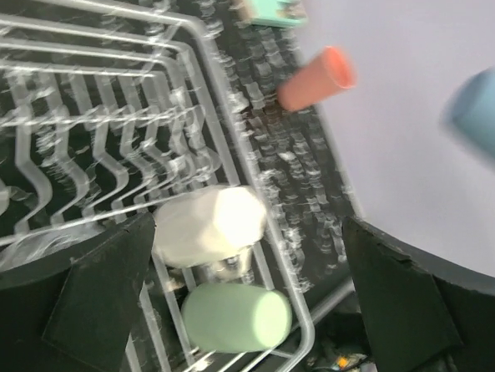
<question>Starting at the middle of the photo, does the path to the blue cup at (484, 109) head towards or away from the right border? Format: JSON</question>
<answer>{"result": "towards"}</answer>
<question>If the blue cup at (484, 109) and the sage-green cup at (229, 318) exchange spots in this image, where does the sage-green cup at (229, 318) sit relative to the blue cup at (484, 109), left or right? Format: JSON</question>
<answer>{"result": "right"}</answer>
